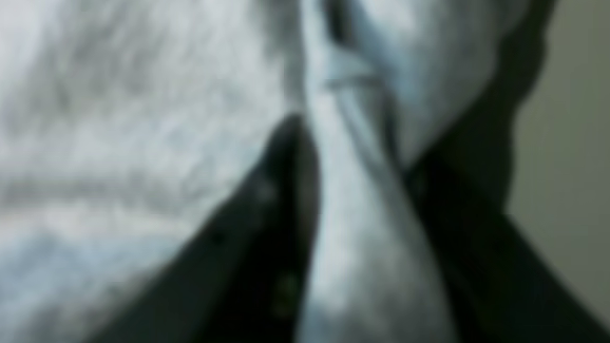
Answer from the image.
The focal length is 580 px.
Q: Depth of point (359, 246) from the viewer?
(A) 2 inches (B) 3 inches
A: (B)
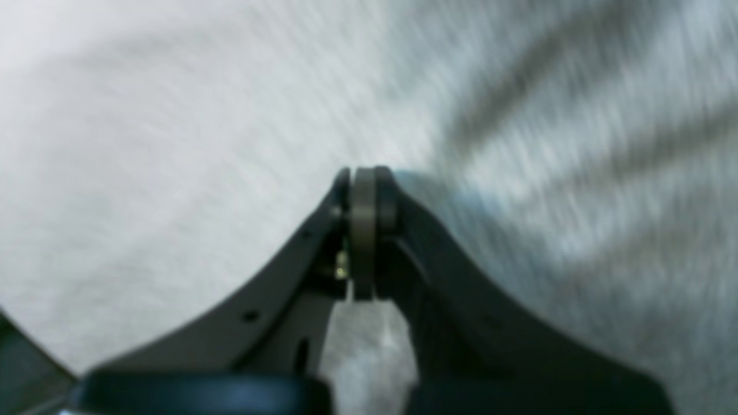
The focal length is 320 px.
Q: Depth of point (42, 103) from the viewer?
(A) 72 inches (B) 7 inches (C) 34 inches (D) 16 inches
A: (B)
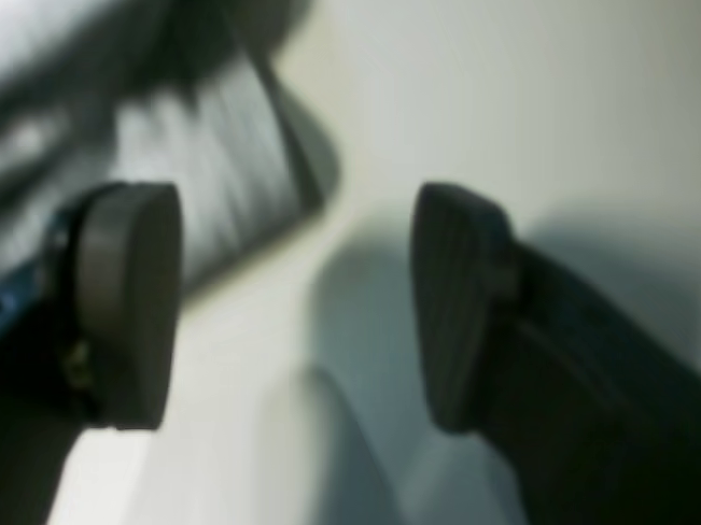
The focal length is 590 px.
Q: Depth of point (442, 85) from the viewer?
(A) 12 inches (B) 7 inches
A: (B)
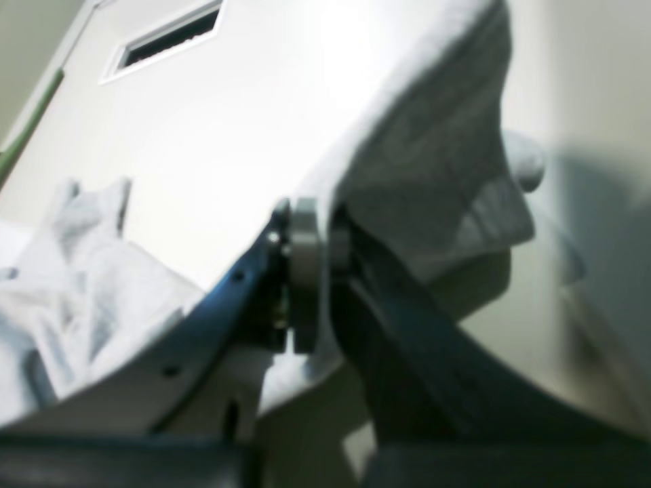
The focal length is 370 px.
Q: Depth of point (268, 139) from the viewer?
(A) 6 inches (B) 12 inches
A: (B)
